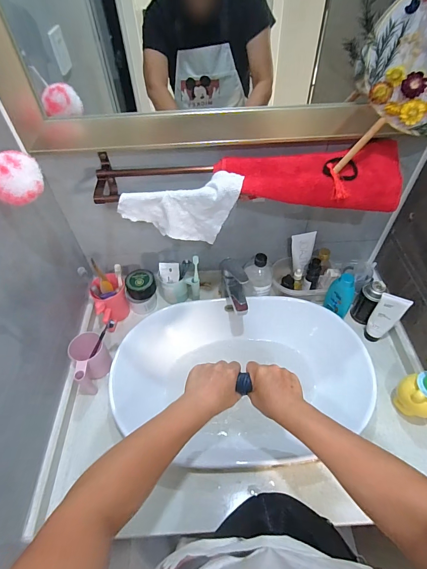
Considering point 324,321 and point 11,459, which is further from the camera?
point 324,321

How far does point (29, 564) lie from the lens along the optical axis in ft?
0.81

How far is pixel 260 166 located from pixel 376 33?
0.26m

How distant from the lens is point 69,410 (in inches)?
27.42

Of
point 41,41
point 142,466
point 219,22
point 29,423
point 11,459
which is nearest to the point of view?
point 142,466

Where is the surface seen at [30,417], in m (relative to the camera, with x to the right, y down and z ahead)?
(-0.334, 0.242, 0.570)

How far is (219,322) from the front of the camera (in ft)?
2.77

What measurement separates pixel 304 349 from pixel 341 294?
0.17 meters

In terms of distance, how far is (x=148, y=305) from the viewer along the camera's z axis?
87.9 centimetres

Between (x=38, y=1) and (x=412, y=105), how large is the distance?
834 mm

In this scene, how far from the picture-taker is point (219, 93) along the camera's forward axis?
43.96 inches

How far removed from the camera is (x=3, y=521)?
0.48m

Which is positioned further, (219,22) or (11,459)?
(219,22)

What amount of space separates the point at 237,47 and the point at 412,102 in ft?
2.64

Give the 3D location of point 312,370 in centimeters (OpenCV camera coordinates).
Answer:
(24.9, 21.5, 78.7)

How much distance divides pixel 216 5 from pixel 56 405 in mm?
1253

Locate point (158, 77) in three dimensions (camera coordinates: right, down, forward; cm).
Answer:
(-18.4, -69.0, 104.2)

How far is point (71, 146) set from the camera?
663mm

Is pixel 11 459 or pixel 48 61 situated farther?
pixel 48 61

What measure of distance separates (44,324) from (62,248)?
0.18 meters

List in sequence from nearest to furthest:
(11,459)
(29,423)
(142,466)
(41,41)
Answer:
1. (142,466)
2. (11,459)
3. (29,423)
4. (41,41)

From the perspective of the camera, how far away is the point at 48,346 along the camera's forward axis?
65.2 cm

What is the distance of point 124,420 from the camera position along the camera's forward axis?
0.67 metres
